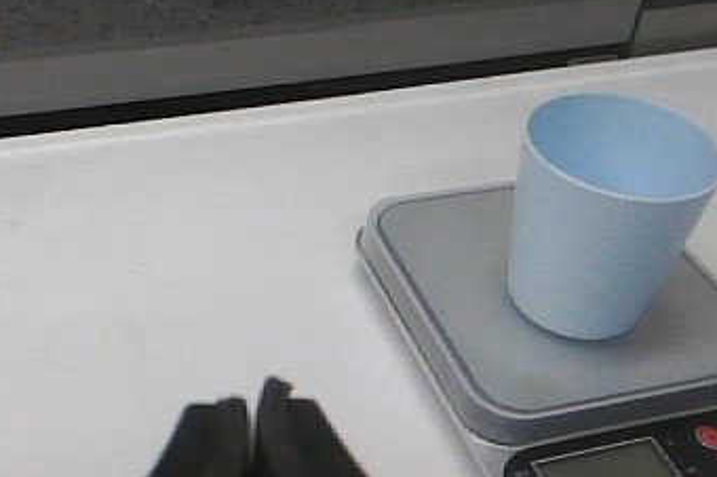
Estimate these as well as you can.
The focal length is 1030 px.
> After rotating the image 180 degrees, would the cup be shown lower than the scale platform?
yes
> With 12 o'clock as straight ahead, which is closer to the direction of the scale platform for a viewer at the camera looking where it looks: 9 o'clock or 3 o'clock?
3 o'clock
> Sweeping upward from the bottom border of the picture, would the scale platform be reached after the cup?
no
